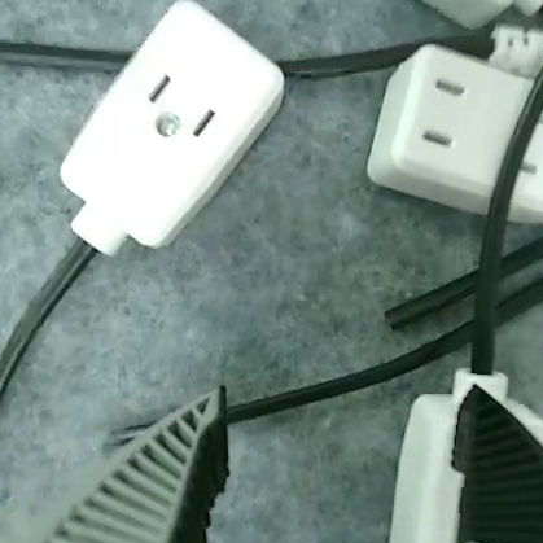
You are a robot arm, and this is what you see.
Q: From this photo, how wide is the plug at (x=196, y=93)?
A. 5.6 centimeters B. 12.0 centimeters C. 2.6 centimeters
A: C.
